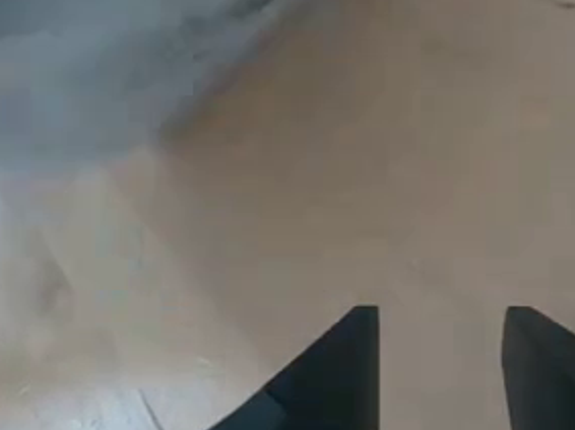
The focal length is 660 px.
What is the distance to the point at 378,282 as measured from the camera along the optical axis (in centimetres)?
15.2

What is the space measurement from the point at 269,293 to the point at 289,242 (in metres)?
0.016

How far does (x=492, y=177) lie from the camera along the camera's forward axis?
132 millimetres

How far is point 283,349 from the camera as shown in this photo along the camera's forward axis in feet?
0.574

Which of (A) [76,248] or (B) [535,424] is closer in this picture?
(B) [535,424]

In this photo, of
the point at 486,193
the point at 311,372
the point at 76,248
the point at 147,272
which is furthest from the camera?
the point at 76,248

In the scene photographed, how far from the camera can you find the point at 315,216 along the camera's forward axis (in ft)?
0.556

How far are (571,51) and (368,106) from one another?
0.169 feet

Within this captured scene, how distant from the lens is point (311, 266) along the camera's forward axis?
0.554 ft

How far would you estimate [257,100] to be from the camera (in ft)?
0.624

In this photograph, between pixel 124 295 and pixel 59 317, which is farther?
pixel 59 317

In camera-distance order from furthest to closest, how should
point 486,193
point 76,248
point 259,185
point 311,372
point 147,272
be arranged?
point 76,248
point 147,272
point 259,185
point 486,193
point 311,372

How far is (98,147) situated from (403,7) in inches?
5.58

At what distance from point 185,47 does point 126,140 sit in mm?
46

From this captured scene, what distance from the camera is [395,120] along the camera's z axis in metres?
0.152

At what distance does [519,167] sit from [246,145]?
8.7cm

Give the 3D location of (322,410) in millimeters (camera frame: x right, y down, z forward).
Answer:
(4, 20, 68)

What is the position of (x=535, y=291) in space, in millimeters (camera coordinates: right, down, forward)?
(48, 15, 123)

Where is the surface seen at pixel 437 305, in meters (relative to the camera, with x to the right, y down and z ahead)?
(0.033, 0.019, 0.139)

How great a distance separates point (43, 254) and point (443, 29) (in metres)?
0.200

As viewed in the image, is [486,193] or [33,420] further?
[33,420]

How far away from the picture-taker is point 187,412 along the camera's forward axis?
20.4 centimetres

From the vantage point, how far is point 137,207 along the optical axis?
233 mm
